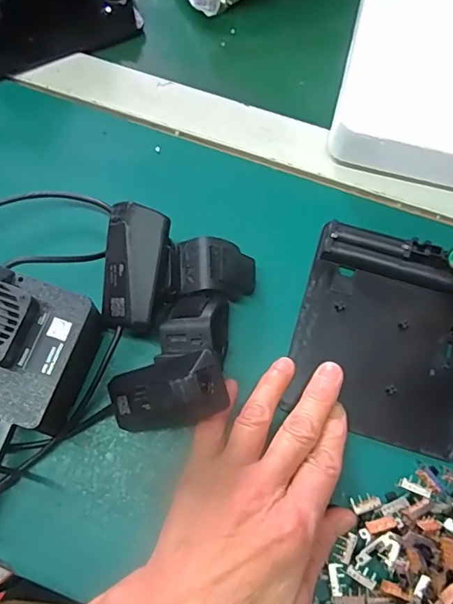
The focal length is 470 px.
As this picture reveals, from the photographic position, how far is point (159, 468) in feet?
0.872

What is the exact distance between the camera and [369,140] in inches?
12.69

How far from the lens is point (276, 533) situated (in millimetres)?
213

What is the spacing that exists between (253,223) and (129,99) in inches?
5.33

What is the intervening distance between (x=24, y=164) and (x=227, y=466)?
25.3 cm

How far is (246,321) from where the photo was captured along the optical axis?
0.302 meters

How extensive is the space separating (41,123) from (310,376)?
0.263 m

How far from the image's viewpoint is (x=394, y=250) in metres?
0.311

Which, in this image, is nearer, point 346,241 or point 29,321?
point 29,321

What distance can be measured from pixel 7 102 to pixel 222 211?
0.184 metres

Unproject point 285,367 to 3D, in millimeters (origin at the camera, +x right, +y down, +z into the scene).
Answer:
(34, 40, 282)

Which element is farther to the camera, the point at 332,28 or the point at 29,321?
the point at 332,28

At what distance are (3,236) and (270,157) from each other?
0.627ft

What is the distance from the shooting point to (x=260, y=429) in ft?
0.834

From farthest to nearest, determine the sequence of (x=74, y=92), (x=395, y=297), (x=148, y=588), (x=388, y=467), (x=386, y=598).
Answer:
(x=74, y=92) > (x=395, y=297) > (x=388, y=467) > (x=386, y=598) > (x=148, y=588)

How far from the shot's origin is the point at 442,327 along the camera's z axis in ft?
0.998

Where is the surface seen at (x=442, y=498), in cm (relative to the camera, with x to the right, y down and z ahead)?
(12.0, 11.1, 26.4)

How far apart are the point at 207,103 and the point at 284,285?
0.506 ft

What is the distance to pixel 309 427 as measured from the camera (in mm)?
253

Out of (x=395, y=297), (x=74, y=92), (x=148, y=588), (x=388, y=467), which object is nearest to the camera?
(x=148, y=588)

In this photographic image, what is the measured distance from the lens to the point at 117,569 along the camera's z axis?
0.244m

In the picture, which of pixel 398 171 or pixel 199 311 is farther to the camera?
pixel 398 171

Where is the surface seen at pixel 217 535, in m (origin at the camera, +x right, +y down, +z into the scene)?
(-0.005, 0.113, 0.220)
